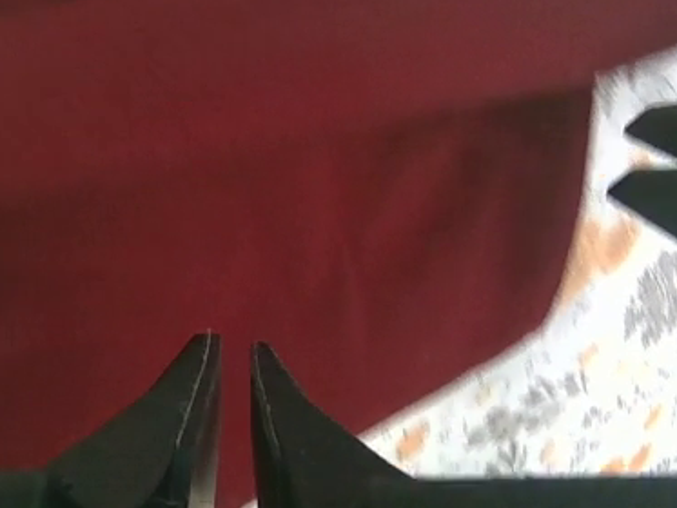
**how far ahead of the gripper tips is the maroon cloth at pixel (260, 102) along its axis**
0.06 meters.

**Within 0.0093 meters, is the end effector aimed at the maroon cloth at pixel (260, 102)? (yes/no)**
No.

